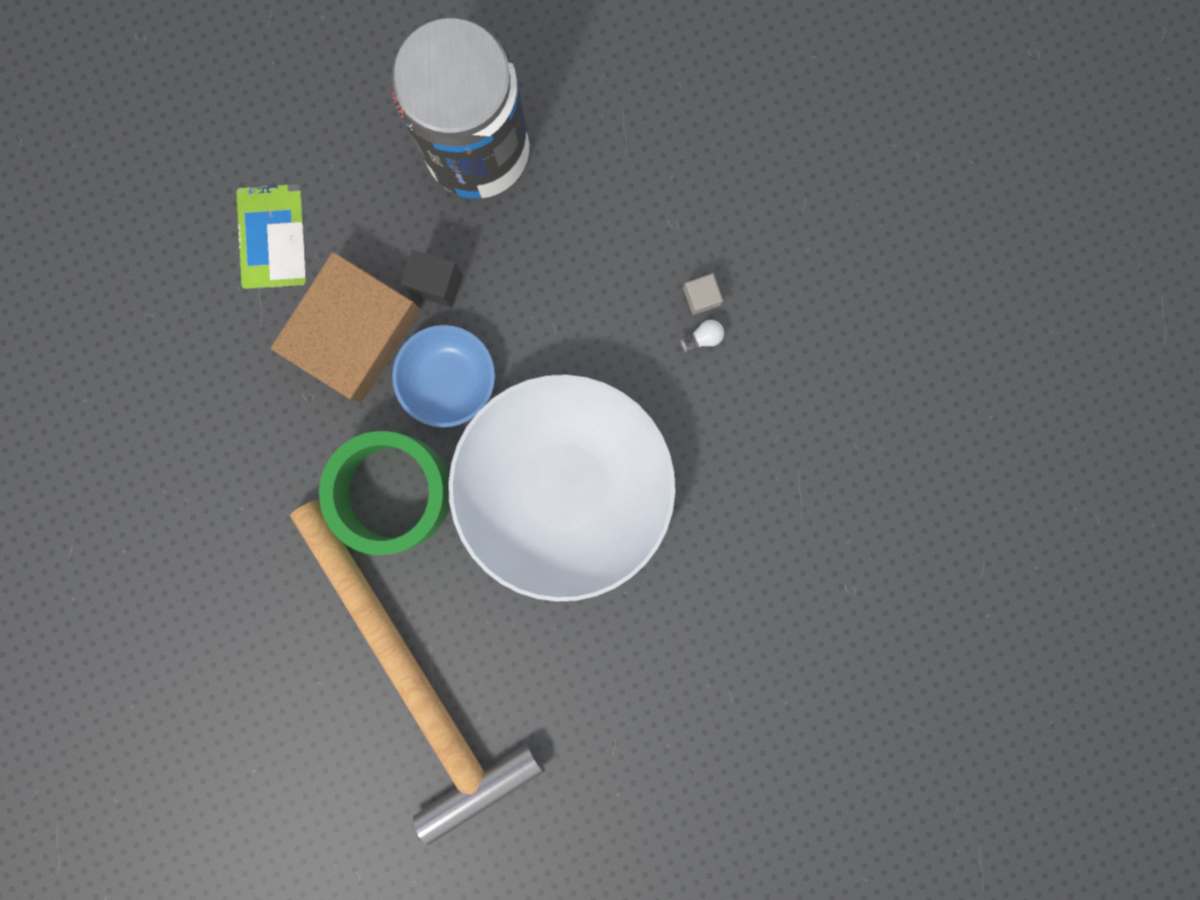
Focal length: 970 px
How far away does the block near [703, 294] sit from the point where this was shot?
1) 79.3 cm
2) 138.9 cm
-> 1
Along the viewing direction, how far away is the hammer near [416, 693]?
1) 78.0 cm
2) 139.6 cm
-> 1
What's the distance from my viewpoint to point [260, 241]?
1) 81.9 cm
2) 19.3 cm
3) 39.7 cm
-> 1
Estimate, in the real 3D scene, the distance from the block near [703, 294] to the card near [271, 236].
1) 36.8 cm
2) 24.8 cm
3) 16.7 cm
-> 1
